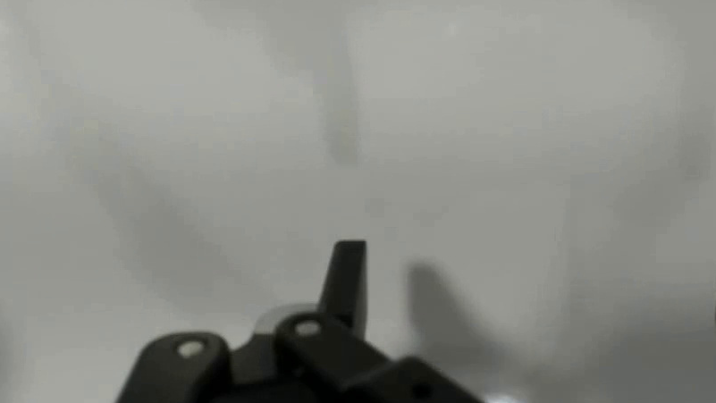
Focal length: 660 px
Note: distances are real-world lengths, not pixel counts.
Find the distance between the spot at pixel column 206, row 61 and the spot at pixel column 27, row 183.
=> 6.6 centimeters
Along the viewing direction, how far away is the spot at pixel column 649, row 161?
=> 17.3 centimeters
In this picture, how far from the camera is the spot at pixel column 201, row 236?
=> 19.8 centimeters
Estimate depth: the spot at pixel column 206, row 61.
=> 18.1 centimeters
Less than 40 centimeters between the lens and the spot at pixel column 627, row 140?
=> yes
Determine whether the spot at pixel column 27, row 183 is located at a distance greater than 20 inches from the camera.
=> no
